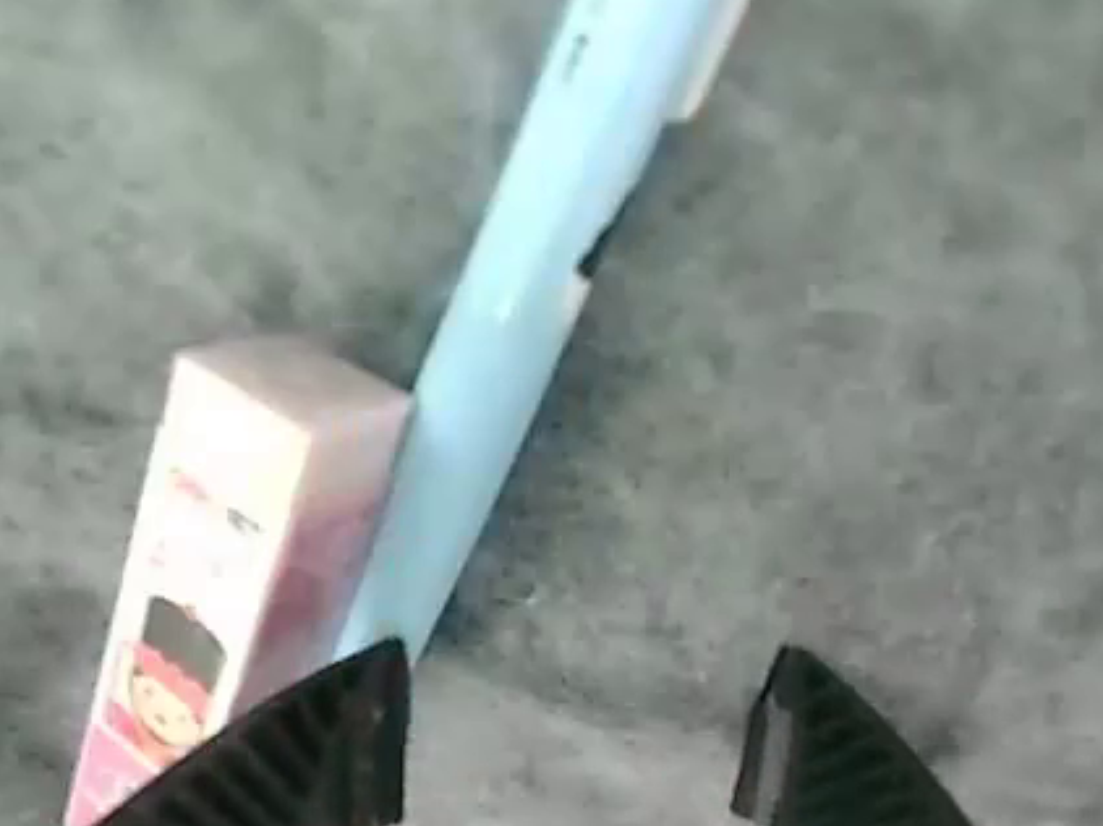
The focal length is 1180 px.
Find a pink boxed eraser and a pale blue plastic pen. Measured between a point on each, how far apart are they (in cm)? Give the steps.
Pink boxed eraser: pixel (236, 576), depth ≈ 10.6 cm
Pale blue plastic pen: pixel (550, 233), depth ≈ 10.1 cm
Offset in the image plane ≈ 4.1 cm
Depth offset = 10.6 − 10.1 = 0.5 cm
Straight-line distance = √(offset in the image plane² + depth offset²) = √(4.1² + 0.5²) = 4.1 cm
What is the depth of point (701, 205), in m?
0.103
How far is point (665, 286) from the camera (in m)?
0.106
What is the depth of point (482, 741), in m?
0.133
